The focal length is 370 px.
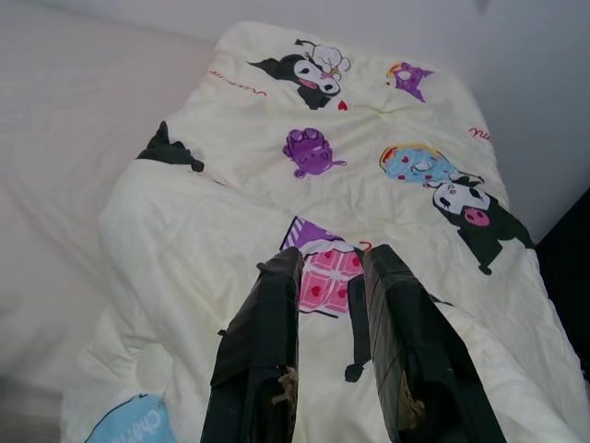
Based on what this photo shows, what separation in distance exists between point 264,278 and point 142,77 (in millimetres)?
844

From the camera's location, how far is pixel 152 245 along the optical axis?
0.338 metres

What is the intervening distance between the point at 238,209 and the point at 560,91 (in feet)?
2.964

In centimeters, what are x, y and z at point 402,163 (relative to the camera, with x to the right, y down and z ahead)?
(18.6, -9.0, 64.3)

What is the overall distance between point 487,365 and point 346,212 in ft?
1.019

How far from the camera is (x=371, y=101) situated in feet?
2.575

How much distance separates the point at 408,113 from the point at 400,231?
1.152 feet

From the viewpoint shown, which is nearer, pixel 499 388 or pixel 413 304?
pixel 413 304

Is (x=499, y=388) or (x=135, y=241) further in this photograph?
(x=135, y=241)

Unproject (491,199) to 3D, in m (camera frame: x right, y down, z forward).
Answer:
(0.326, -0.028, 0.616)

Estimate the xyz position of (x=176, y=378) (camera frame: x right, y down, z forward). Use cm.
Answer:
(-9.2, 12.7, 29.4)

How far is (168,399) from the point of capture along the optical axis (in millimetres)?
289

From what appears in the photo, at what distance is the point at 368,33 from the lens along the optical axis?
0.886 m

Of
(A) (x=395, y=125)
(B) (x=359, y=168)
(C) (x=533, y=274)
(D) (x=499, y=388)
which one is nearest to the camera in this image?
(D) (x=499, y=388)

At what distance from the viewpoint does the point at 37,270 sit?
0.444 m

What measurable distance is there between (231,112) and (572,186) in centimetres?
96.2

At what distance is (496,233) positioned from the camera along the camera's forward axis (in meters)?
0.558

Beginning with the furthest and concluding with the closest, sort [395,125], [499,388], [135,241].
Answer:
[395,125]
[135,241]
[499,388]

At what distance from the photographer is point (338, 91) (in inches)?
31.11

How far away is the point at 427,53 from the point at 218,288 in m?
0.815

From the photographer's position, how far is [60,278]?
0.442m

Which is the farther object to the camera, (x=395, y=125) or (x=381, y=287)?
(x=395, y=125)

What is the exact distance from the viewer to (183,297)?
31.6cm
